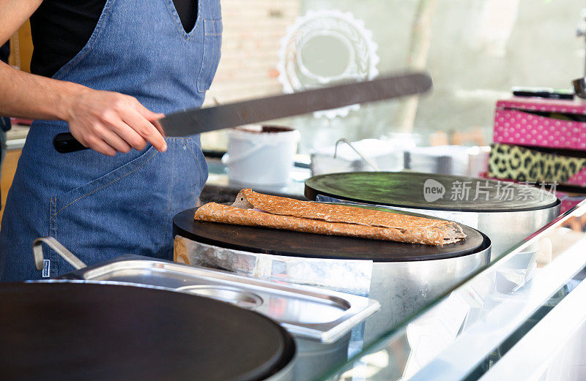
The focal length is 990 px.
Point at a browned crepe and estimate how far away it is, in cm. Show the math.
Position in the image: (329, 220)
Edge pixels: (201, 207), (465, 235)
Apparent size = √((465 - 201)² + (235 - 207)²) = 265 px
True size ≈ 35.1 cm
Distance from the camera = focal length · true size / apparent size = 990 · 35.1 / 265 = 131.1 cm
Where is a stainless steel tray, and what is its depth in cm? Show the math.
Position in the image: (245, 294)
Edge pixels: (62, 276), (365, 318)
Apparent size = √((365 - 62)² + (318 - 276)²) = 306 px
True size ≈ 33.8 cm
Distance from the camera = focal length · true size / apparent size = 990 · 33.8 / 306 = 109.4 cm
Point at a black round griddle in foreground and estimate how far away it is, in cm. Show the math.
Position in the image: (318, 241)
Edge pixels: (175, 232), (487, 243)
Apparent size = √((487 - 175)² + (243 - 232)²) = 312 px
True size ≈ 39.3 cm
Distance from the camera = focal length · true size / apparent size = 990 · 39.3 / 312 = 124.7 cm
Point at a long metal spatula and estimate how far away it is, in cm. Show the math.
Position in the image: (278, 107)
Edge pixels: (56, 145), (431, 78)
Apparent size = √((431 - 56)² + (145 - 78)²) = 381 px
True size ≈ 45.1 cm
Distance from the camera = focal length · true size / apparent size = 990 · 45.1 / 381 = 117.2 cm
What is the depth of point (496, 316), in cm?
116.9
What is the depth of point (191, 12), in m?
1.58
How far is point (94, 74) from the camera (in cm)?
150.0
